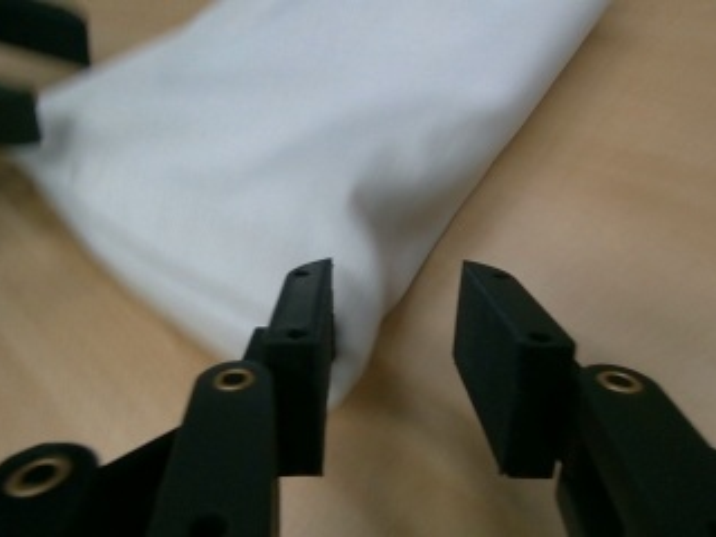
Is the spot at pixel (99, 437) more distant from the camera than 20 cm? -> No.
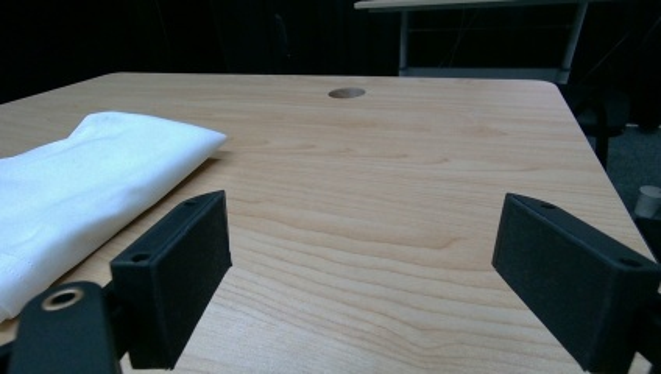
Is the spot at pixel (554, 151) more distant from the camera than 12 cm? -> Yes.
